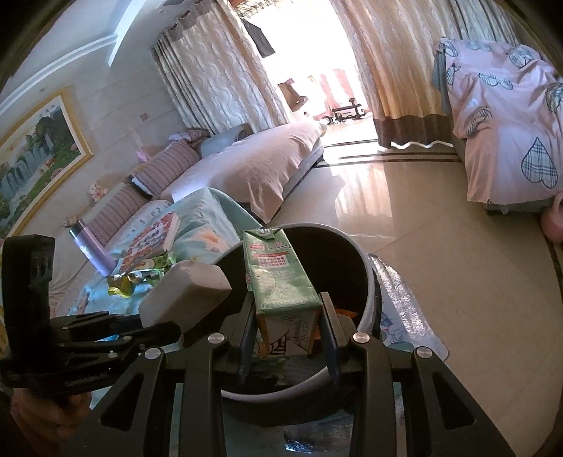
farther one between point (125, 143) and point (300, 83): point (300, 83)
point (304, 342) z-depth: 11 cm
nearer to lens (point (390, 69) / point (211, 78)): point (390, 69)
point (430, 330) camera depth: 34 cm
point (125, 143) ↔ point (304, 342) distance: 276 cm
real distance point (126, 173) to point (430, 330): 275 cm
estimated depth of point (126, 173): 186 cm
